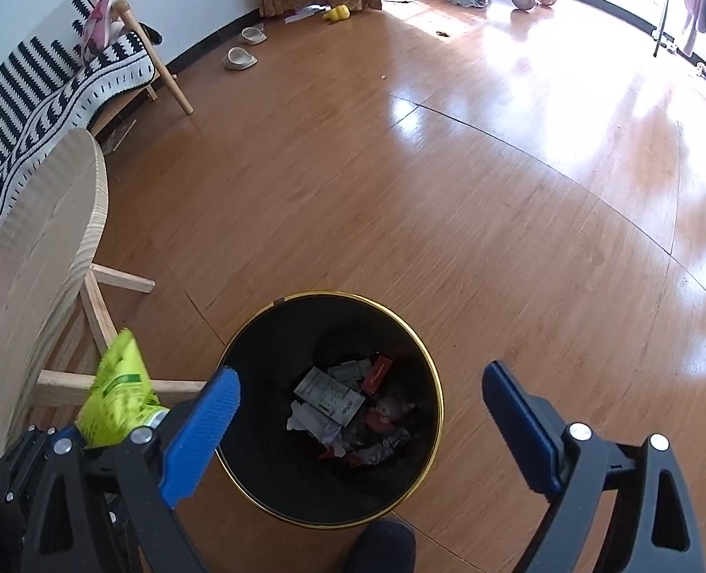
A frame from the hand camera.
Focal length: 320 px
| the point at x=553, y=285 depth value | 542 mm |
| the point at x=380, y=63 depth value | 953 mm |
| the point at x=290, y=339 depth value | 424 mm |
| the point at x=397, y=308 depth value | 589 mm |
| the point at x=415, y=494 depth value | 450 mm |
